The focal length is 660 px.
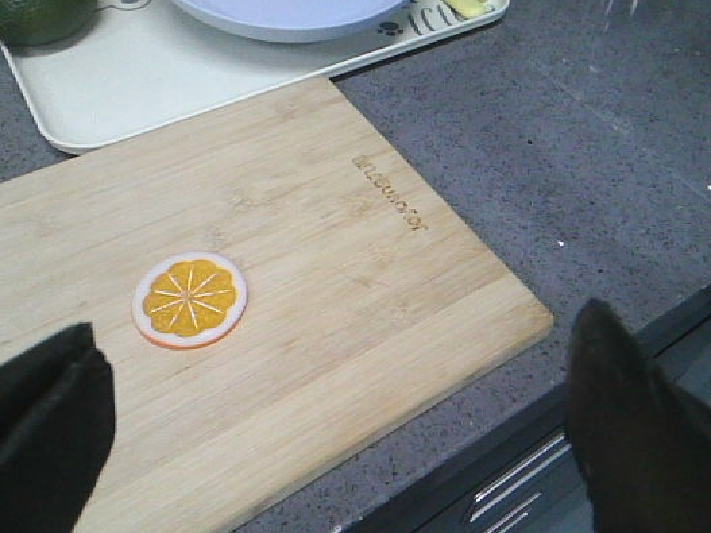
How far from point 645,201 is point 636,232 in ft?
0.094

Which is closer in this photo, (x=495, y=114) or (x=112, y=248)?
(x=112, y=248)

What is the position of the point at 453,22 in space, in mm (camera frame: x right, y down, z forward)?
(79, -197, 526)

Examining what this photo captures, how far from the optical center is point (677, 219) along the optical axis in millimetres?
410

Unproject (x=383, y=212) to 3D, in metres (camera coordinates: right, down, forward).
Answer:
(0.017, -0.032, 0.385)

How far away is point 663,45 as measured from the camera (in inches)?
20.50

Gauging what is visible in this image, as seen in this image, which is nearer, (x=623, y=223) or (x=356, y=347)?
(x=356, y=347)

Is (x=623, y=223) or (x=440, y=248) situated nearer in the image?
(x=440, y=248)

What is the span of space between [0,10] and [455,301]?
0.362 meters

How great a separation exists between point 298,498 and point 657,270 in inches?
9.42

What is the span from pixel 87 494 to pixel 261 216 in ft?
0.955

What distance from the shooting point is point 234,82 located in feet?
1.538

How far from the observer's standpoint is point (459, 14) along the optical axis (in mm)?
531

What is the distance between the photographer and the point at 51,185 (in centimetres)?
38.4

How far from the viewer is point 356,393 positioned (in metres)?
0.318

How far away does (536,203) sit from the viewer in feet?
1.359

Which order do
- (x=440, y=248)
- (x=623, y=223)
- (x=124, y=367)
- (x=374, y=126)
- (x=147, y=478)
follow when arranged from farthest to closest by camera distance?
1. (x=374, y=126)
2. (x=623, y=223)
3. (x=440, y=248)
4. (x=124, y=367)
5. (x=147, y=478)

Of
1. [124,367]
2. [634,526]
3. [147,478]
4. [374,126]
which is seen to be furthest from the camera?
[374,126]

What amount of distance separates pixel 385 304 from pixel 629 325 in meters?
0.135

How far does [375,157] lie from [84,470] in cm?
33.7

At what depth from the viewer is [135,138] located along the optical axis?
1.351 feet

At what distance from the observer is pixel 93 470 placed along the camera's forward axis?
97 millimetres

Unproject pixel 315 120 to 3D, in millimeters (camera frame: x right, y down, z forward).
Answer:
(-27, -96, 431)
